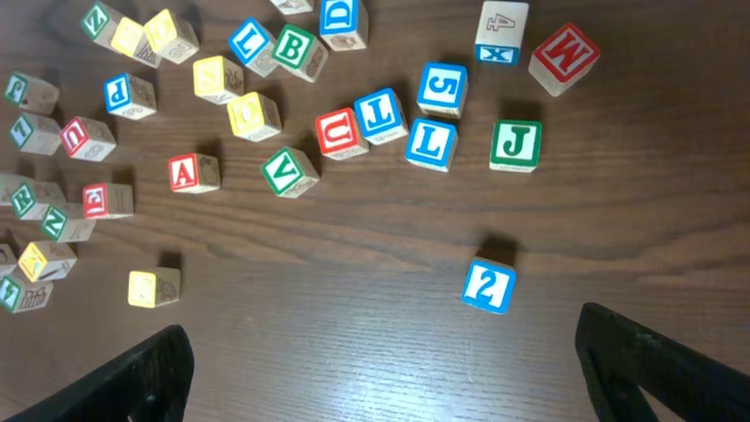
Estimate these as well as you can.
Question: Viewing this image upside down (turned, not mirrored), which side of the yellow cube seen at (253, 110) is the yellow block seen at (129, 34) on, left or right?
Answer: Right

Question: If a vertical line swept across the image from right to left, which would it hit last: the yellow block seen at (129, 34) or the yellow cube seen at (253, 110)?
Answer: The yellow block

